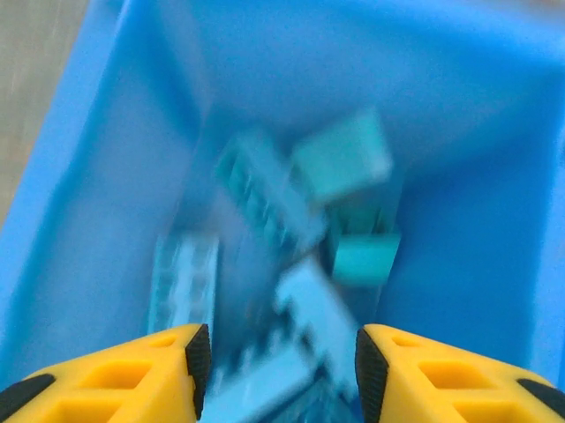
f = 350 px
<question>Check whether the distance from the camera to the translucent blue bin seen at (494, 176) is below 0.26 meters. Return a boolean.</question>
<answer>True</answer>
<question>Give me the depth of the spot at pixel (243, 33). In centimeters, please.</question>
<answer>Approximately 12.7 centimeters</answer>
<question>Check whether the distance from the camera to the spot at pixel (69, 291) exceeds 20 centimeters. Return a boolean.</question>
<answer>False</answer>
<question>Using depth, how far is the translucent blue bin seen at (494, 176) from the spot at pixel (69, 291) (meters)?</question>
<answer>Approximately 0.150 meters</answer>
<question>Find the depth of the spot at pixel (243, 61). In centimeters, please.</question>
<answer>Approximately 14.3 centimeters</answer>
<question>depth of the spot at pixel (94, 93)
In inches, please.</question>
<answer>Approximately 3.7 inches</answer>
